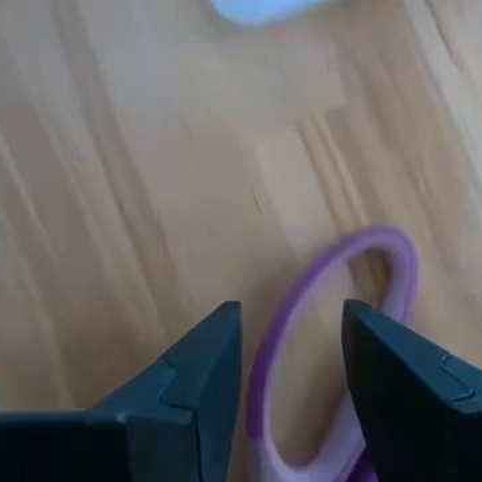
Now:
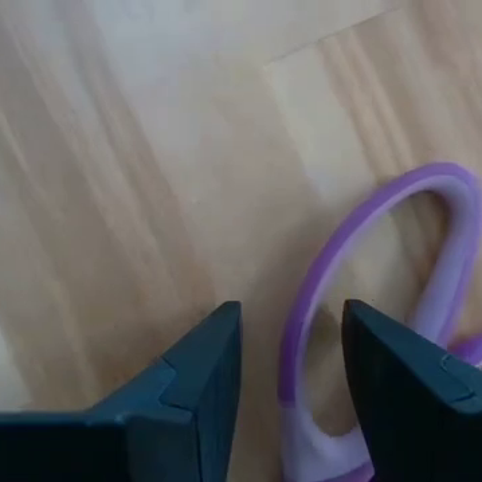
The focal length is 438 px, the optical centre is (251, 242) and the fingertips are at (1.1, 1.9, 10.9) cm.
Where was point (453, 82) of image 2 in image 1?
[400, 164]
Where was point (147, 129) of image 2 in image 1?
[144, 178]
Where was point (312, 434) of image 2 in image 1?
[278, 467]
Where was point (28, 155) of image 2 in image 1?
[31, 190]
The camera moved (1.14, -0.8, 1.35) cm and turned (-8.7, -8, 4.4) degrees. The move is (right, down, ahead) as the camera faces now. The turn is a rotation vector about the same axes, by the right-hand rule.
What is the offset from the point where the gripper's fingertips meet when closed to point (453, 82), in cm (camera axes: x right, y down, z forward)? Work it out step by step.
Same point in image 1: (400, 164)
Lens distortion: small
Without the rotation = (400, 164) rotated by (8.7, 8, -4.4) degrees = (471, 71)
Shift in x = 471 − 453 = 18 px
Pixels from centre = 471 − 251 = 220 px
Depth = (focal length × move right − pixels from centre × move ahead) ÷ shift = (438 × 1.14 − 220 × 1.35) ÷ 18 = (499.32 − 297) ÷ 18 = 202.32 ÷ 18 = 11.2 cm
Right of the camera = (x − centre x) × depth ÷ focal length = (453 − 251) × 11.2 ÷ 438 = 5.2 cm
Down from the camera = (y − centre y) × depth ÷ focal length = (82 − 242) × 11.2 ÷ 438 = -4.1 cm
Offset = (right, down, depth) − fingertips = (5.2, -4.1, 11.2) − (1.1, 1.9, 10.9) = (4.1, -6.0, 0.3) cm
Between the fingers? no
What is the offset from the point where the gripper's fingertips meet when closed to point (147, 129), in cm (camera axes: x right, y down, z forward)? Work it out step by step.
Same point in image 1: (144, 178)
Lens distortion: small
Without the rotation = (144, 178) rotated by (8.7, 8, -4.4) degrees = (198, 117)
Shift in x = 198 − 147 = 51 px
Pixels from centre = 198 − 251 = -53 px
Depth = (focal length × move right − pixels from centre × move ahead) ÷ shift = (438 × 1.14 − (-53) × 1.35) ÷ 51 = (499.32 − (-71.55)) ÷ 51 = 570.87 ÷ 51 = 11.2 cm
Right of the camera = (x − centre x) × depth ÷ focal length = (147 − 251) × 11.2 ÷ 438 = -2.7 cm
Down from the camera = (y − centre y) × depth ÷ focal length = (129 − 242) × 11.2 ÷ 438 = -2.9 cm
Offset = (right, down, depth) − fingertips = (-2.7, -2.9, 11.2) − (1.1, 1.9, 10.9) = (-3.8, -4.8, 0.3) cm
Between the fingers? no
